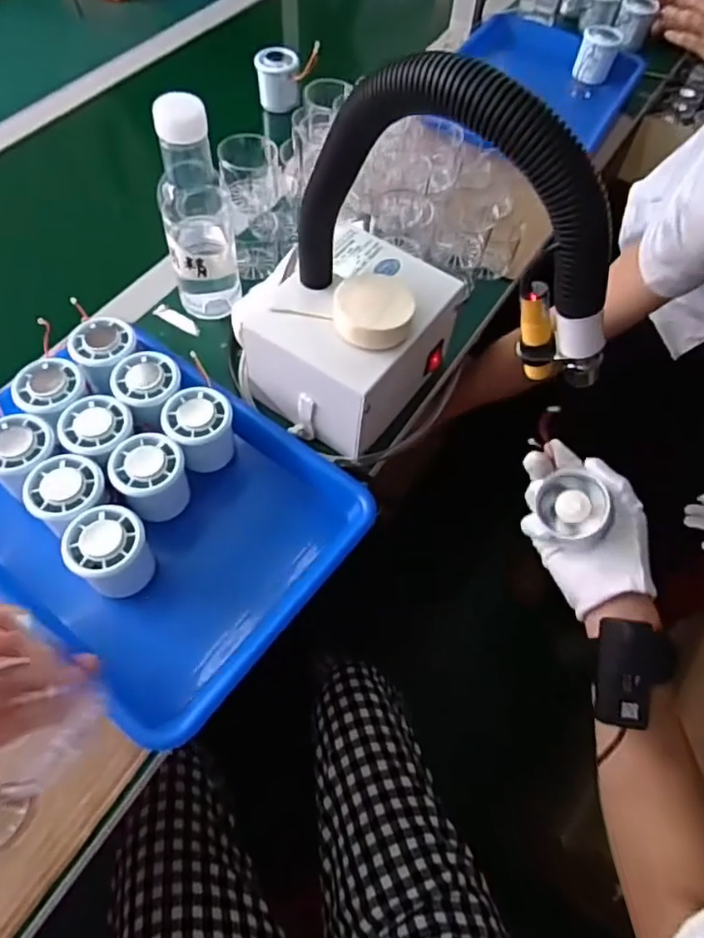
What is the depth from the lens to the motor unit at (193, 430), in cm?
52.7
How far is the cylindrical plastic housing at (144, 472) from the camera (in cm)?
50.0
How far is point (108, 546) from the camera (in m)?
0.440
